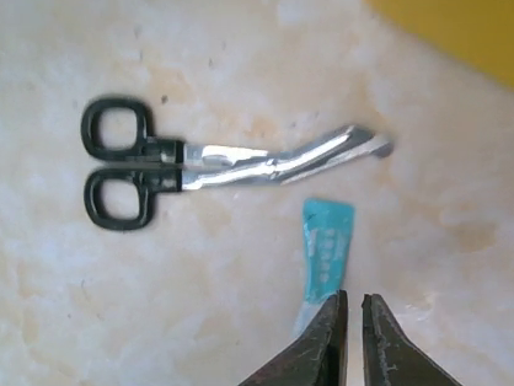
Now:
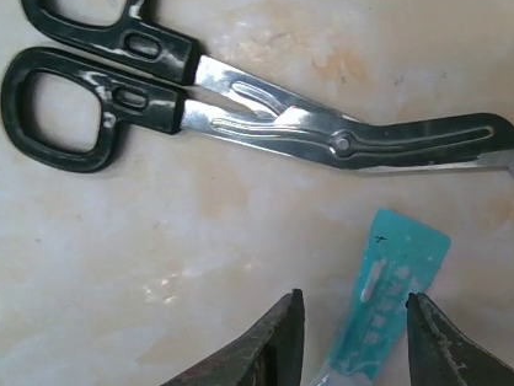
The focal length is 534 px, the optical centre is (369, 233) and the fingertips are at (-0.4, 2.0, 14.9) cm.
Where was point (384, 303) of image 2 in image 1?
[325, 254]
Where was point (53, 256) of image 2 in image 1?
[131, 286]
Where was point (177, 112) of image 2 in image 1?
[178, 181]
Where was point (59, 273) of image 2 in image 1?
[137, 296]
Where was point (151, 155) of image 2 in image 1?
[171, 209]
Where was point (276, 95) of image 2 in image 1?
[228, 155]
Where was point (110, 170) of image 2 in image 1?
[150, 225]
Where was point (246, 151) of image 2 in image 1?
[222, 191]
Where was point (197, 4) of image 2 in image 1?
[174, 119]
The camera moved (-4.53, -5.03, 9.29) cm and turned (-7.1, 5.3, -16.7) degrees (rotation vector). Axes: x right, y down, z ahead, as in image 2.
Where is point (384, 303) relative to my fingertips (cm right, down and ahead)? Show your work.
In image 1: (325, 254)
Lens distortion: small
Without the rotation = (325, 254) rotated by (7.1, -5.3, 16.7) degrees = (280, 167)
Disparity in y = 167 - 303 = -136 px
Pixels from centre = 167 - 233 = -66 px
Depth = (focal length * move down - pixels from centre * move ahead) / disparity = (534 * (-5.03) - (-66) * 9.29) / (-136) = (-2686.02 - (-613.14)) / (-136) = -2072.88 / (-136) = 15.2 cm
Right of the camera = (x - centre x) * depth / focal length = (384 - 369) * 15.2 / 534 = 0.4 cm
Down from the camera = (y - centre y) * depth / focal length = (303 - 233) * 15.2 / 534 = 2.0 cm
From the fingertips = (right, down, depth) - fingertips = (0.4, 2.0, 15.2) - (-0.4, 2.0, 14.9) = (0.8, 0.0, 0.3) cm
Is that point where the fingertips would close? yes
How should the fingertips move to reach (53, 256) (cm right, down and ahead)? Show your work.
In image 1: (131, 286)
Lens distortion: small
Without the rotation = (131, 286) rotated by (7.1, -5.3, 16.7) degrees = (73, 140)
Disparity in y = 140 - 256 = -116 px
Pixels from centre = 140 - 233 = -93 px
Depth = (focal length * move down - pixels from centre * move ahead) / disparity = (534 * (-5.03) - (-93) * 9.29) / (-116) = (-2686.02 - (-863.97)) / (-116) = -1822.05 / (-116) = 15.7 cm
Right of the camera ≈ -9.4 cm
Down from the camera ≈ 0.7 cm
From the fingertips = (right, down, depth) - fingertips = (-9.4, 0.7, 15.7) - (-0.4, 2.0, 14.9) = (-9.0, -1.3, 0.8) cm
Is that point where the fingertips would close? no
